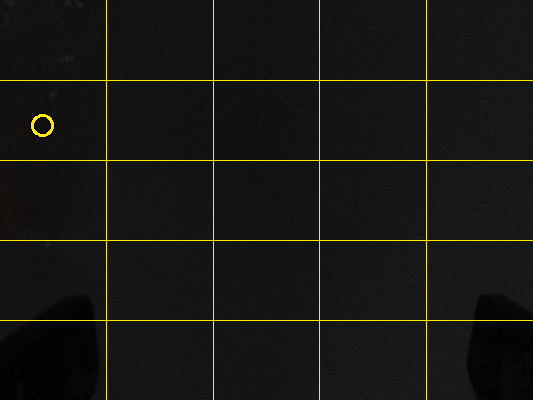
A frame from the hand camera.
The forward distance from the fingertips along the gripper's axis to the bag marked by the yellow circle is 10 in.
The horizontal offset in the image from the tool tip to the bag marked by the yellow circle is 6 in left.
